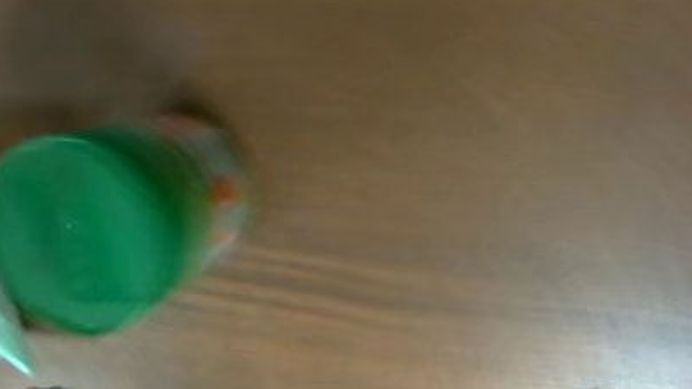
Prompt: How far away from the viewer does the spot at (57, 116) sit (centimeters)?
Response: Close to 25.7 centimeters.

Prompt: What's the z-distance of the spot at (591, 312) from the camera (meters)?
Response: It's about 0.228 meters away.

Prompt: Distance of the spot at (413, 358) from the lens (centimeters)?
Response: About 24.7 centimeters.

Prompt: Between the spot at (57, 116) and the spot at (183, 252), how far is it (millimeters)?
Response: About 125 millimeters.

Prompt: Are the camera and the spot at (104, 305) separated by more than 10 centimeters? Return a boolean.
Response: True

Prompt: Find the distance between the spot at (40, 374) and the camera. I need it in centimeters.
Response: It's roughly 29.3 centimeters from the lens.

